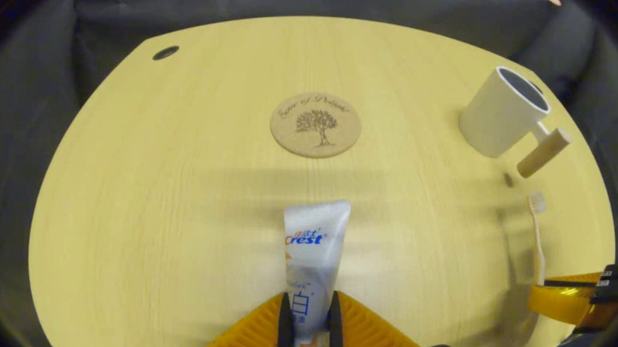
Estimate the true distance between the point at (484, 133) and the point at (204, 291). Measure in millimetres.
about 373 mm

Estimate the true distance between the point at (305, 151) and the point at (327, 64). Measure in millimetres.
about 199 mm

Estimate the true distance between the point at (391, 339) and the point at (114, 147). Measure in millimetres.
about 384 mm

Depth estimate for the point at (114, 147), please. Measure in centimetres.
about 25.3 cm

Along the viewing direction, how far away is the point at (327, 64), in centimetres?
about 34.4 cm

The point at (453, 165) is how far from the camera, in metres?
about 0.253 m

